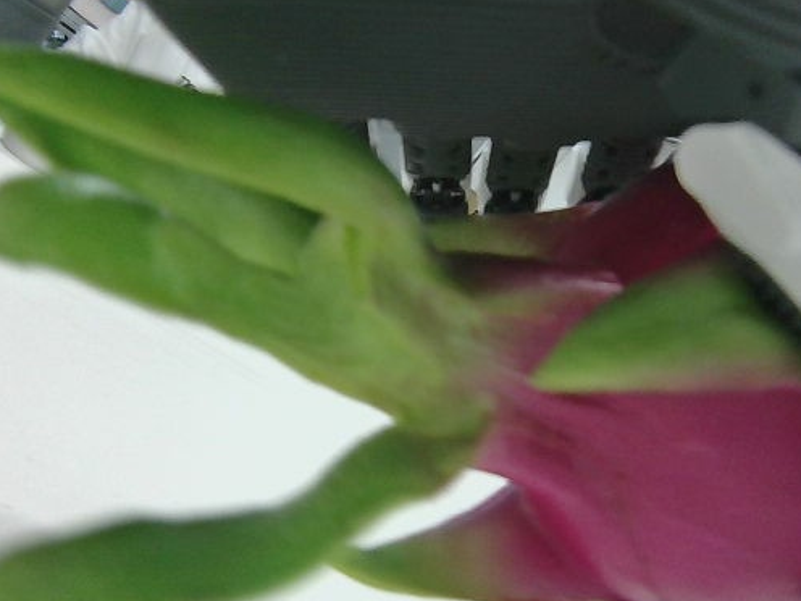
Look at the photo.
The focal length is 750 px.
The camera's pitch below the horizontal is 9 degrees.
